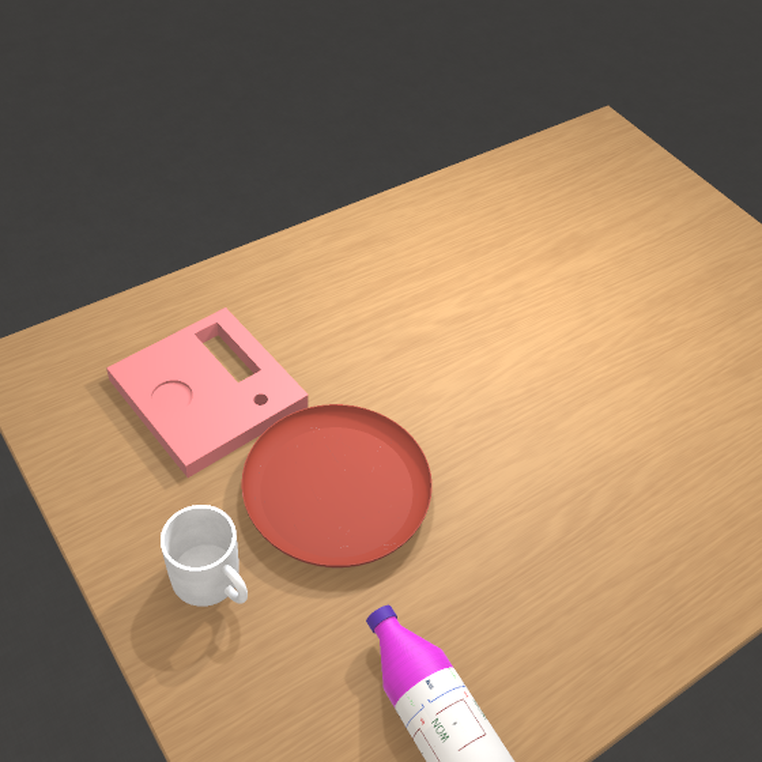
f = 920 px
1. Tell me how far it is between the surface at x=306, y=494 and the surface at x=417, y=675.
About 0.27 m.
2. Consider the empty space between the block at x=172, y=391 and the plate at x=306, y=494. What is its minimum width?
About 0.01 m.
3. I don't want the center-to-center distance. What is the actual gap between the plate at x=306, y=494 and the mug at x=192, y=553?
About 0.03 m.
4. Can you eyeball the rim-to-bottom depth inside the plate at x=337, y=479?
About 0.02 m.
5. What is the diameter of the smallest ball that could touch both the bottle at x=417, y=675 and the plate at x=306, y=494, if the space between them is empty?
About 0.06 m.
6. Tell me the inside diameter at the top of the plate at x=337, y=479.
About 0.22 m.
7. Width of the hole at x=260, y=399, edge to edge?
About 0.02 m.
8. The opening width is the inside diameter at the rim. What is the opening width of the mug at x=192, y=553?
About 0.07 m.
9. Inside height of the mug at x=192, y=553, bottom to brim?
About 0.08 m.
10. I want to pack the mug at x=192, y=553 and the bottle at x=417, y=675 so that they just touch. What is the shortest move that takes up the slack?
About 0.12 m.
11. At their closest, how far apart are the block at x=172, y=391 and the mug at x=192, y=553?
About 0.09 m.
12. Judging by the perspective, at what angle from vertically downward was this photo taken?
About 39°.
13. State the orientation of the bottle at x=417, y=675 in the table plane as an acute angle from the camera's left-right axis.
About 59°.
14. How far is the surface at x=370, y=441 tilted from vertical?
About 88°.
